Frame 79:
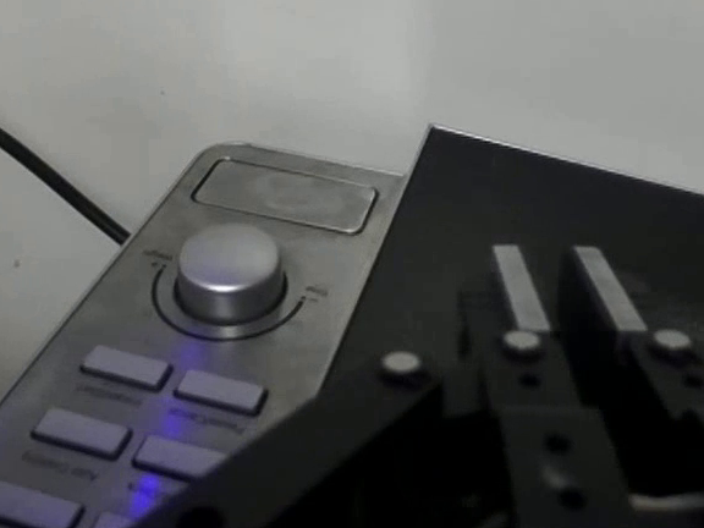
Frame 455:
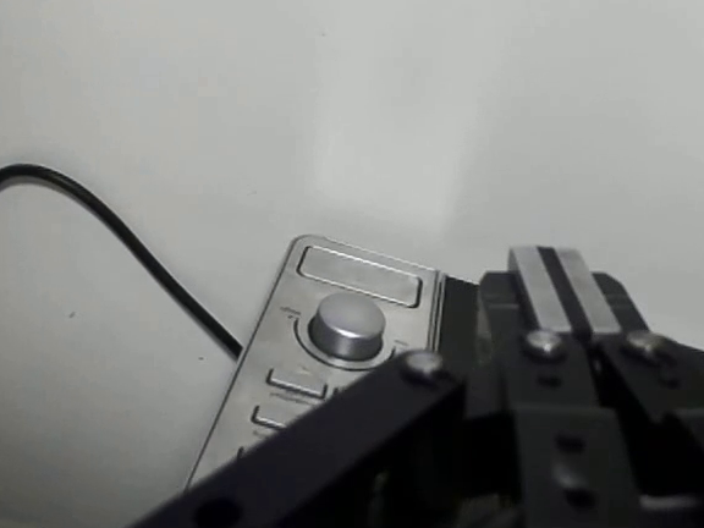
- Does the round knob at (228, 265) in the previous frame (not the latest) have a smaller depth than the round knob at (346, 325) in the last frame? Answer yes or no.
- yes
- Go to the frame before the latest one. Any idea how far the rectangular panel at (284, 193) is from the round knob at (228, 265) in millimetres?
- 53 millimeters
